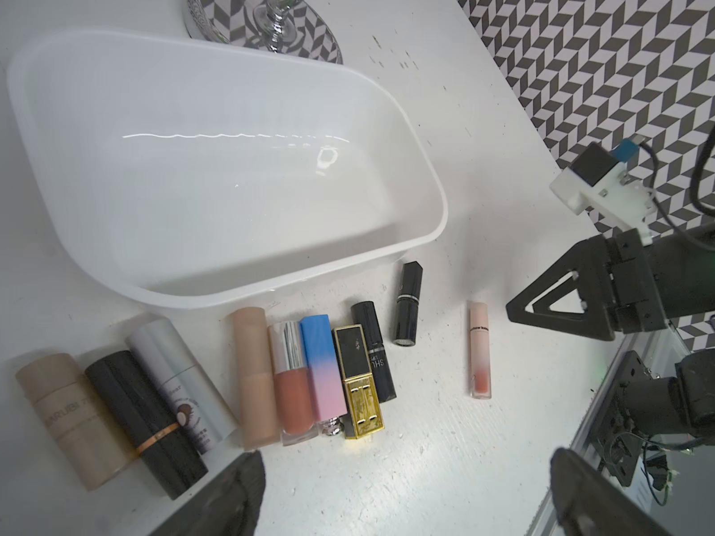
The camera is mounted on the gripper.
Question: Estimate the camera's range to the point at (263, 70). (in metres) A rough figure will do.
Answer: 0.25 metres.

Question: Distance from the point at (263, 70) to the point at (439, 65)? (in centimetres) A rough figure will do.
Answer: 37 centimetres.

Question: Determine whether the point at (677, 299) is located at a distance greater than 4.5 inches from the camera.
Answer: Yes.

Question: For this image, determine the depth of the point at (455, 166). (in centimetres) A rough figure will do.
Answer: 42 centimetres.

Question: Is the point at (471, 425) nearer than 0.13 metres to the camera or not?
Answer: No.

